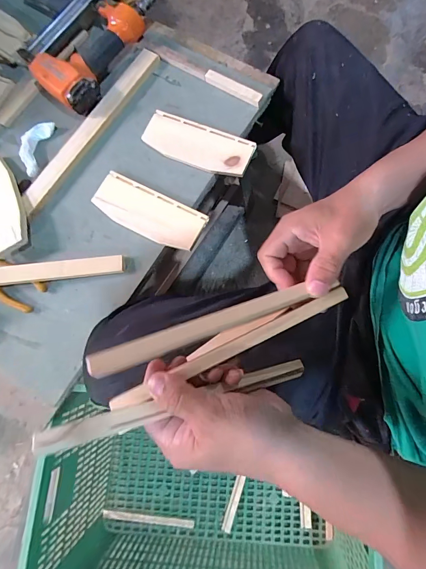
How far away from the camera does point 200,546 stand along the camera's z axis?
2.768 feet

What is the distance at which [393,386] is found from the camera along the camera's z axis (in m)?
0.34

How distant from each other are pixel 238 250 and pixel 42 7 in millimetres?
704

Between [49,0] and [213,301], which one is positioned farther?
[49,0]

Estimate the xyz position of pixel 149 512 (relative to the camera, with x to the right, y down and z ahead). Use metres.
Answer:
(-0.149, 0.556, 0.895)

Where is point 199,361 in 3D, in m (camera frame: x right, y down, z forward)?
(-0.009, 0.064, 0.288)

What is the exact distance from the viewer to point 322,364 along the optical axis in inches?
14.37

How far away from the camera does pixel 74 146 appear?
528mm

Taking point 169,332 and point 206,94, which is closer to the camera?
point 169,332

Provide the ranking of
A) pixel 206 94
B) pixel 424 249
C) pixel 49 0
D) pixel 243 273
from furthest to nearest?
pixel 243 273, pixel 49 0, pixel 206 94, pixel 424 249

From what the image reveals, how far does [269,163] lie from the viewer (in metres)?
0.97

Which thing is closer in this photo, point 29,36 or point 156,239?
point 156,239

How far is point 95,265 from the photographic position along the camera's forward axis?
19.33 inches

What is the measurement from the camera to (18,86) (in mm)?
566

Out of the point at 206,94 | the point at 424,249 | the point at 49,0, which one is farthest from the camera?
the point at 49,0

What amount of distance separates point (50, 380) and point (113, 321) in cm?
13.9

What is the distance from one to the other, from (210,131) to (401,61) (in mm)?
959

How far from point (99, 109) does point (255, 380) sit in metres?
0.50

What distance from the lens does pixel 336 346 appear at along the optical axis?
0.36 m

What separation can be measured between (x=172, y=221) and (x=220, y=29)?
3.576ft

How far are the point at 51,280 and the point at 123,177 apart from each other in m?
0.19

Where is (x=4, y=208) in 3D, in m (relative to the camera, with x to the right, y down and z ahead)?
(-0.314, -0.122, 0.509)

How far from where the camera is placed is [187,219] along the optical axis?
0.48m
